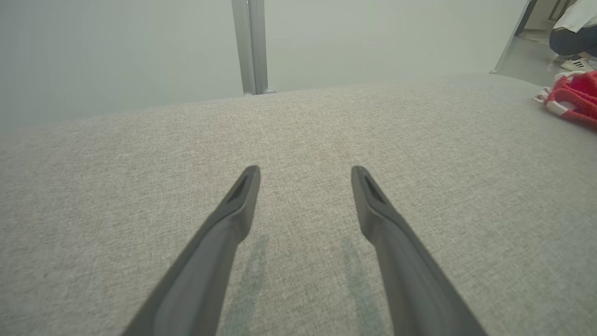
(1) Report the depth value at point (215,117). [centimetres] A rough figure will do.
Solution: 24
(2) Which of the two, point (365,120) or point (347,40), is further from the camera?
Solution: point (347,40)
(3) Point (104,309) and point (454,237): which of them is farther from the lens?
Solution: point (454,237)
(4) Would you say point (109,17) is behind point (214,287), depth-wise, from the camera's view? Write 1 for yes and 0 for no.
Solution: 1
(5) What is the direct line distance between point (347,40) and point (104,309)? [centimetres] A rough figure will do.
Solution: 71
